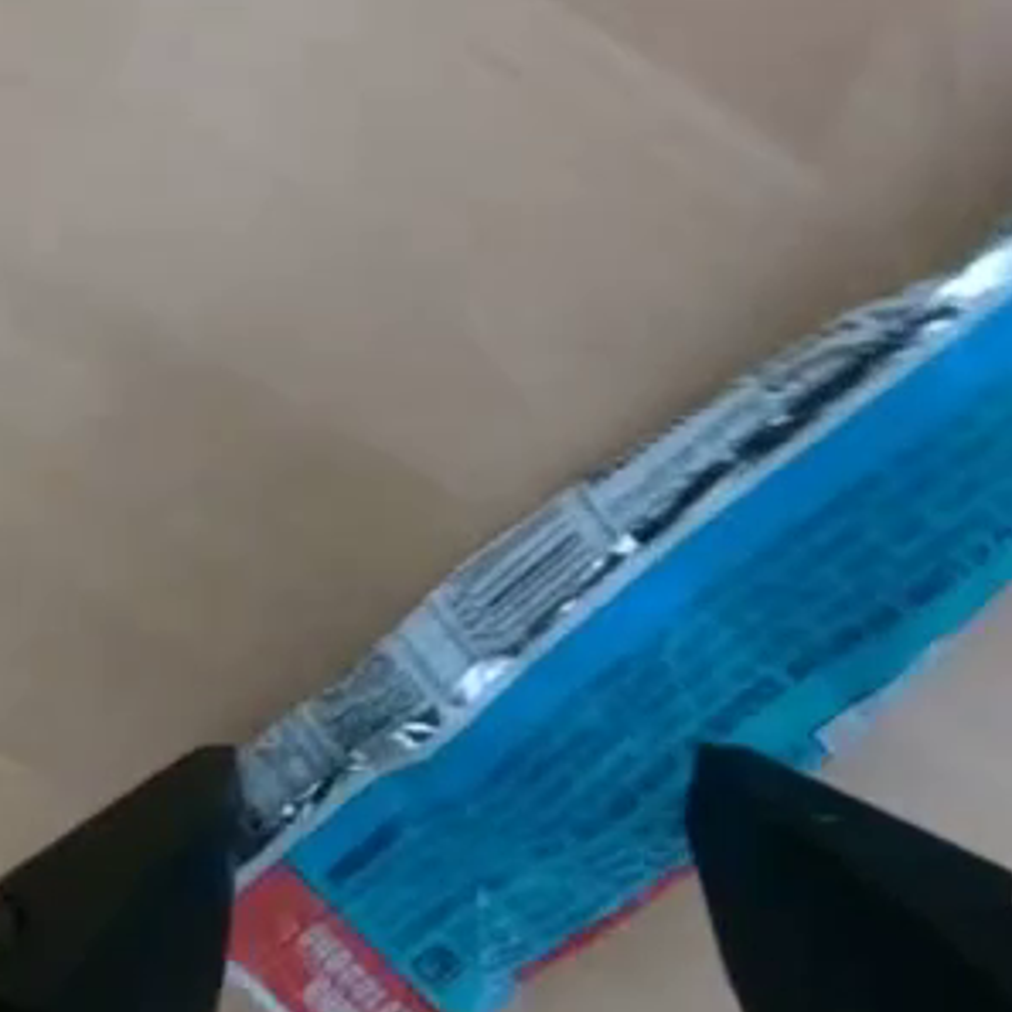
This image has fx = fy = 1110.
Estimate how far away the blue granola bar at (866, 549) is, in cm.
10.8
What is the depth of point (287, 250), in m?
0.111
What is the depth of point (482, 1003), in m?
0.113
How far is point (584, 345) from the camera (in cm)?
11.4
